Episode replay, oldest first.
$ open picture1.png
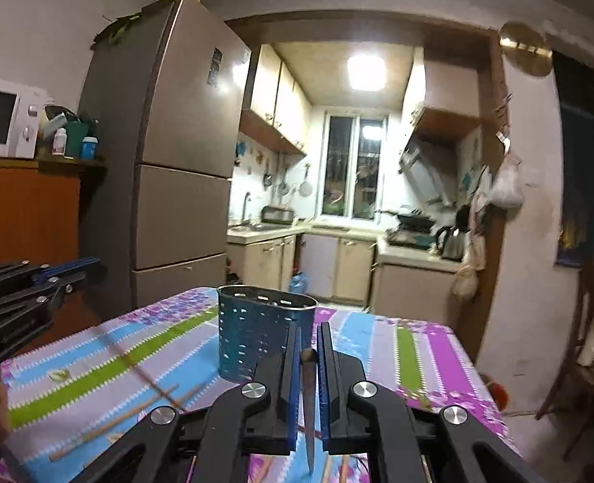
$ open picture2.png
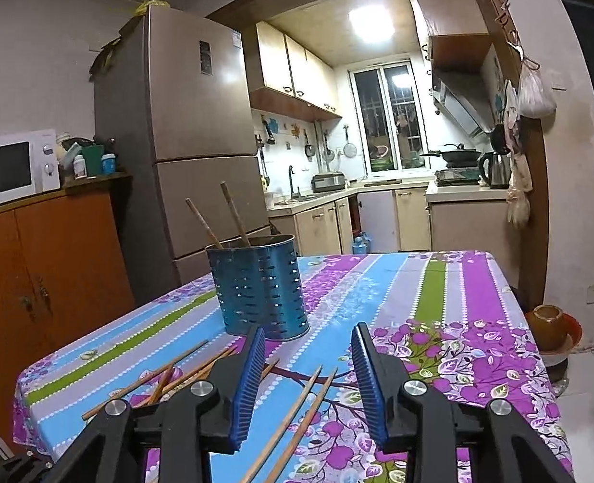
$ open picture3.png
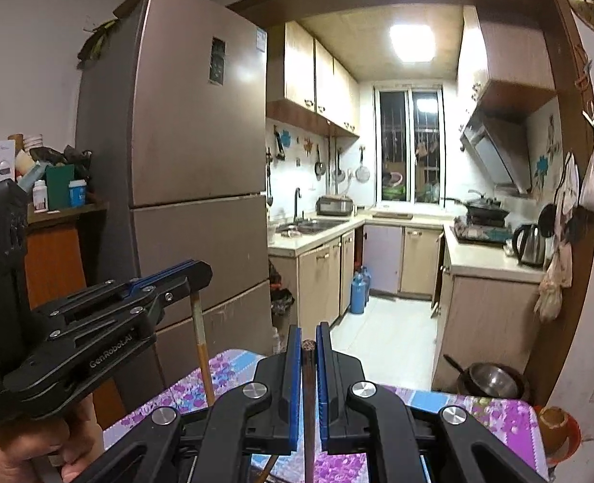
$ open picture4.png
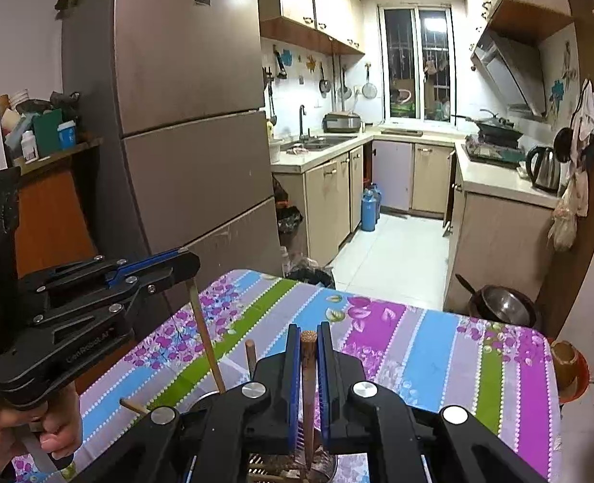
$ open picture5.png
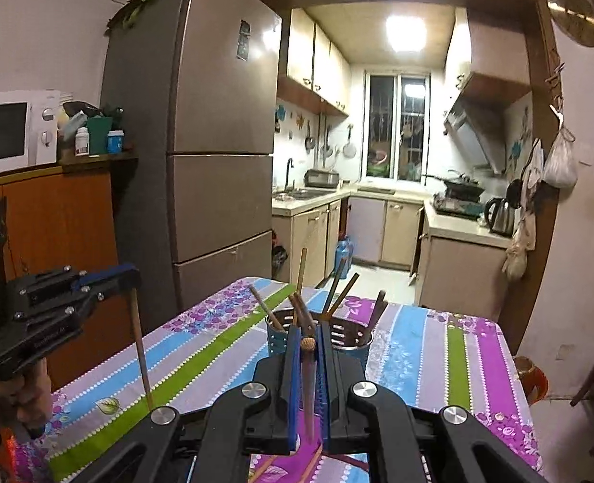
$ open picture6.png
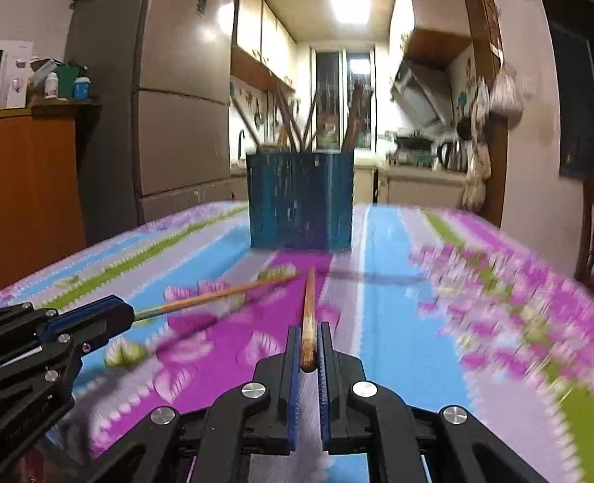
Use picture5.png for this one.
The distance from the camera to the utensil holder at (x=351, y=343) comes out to 0.4 m.
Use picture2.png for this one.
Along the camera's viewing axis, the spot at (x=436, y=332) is 0.3 m out.
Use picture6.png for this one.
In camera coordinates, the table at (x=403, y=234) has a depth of 0.5 m.
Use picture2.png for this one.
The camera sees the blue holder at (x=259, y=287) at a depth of 0.4 m.
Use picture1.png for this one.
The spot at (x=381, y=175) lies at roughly 3.5 m from the camera.
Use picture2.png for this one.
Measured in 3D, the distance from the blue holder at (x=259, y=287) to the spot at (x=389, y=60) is 3.6 m.
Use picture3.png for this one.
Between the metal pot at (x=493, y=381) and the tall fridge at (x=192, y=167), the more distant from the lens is the metal pot.
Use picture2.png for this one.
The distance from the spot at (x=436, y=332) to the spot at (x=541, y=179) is 1.1 m.
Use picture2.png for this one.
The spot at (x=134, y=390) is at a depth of 0.3 m.
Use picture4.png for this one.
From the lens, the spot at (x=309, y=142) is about 2.2 m away.
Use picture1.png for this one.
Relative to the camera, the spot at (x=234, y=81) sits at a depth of 1.2 m.
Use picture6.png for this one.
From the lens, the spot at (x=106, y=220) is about 0.9 m away.
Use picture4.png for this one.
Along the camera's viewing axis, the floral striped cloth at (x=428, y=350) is 0.5 m out.
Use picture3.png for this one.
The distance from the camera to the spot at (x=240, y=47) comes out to 0.9 m.
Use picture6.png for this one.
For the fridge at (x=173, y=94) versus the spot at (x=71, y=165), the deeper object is the fridge at (x=173, y=94).
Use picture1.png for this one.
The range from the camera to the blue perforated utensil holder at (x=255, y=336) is 0.4 m.
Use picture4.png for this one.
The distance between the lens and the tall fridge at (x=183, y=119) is 0.7 m.
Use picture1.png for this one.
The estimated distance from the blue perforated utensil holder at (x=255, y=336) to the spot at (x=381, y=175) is 3.4 m.
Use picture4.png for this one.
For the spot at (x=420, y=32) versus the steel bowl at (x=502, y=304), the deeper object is the spot at (x=420, y=32).
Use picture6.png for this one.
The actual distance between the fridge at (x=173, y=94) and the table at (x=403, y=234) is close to 0.9 m.
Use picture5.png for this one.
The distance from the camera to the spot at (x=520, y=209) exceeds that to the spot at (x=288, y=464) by 0.9 m.
